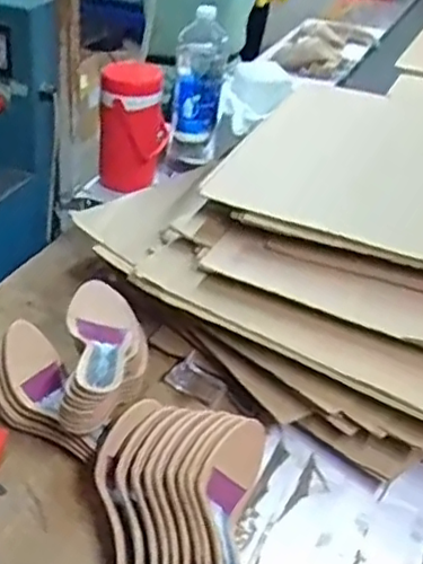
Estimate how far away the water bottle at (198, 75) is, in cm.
126.0
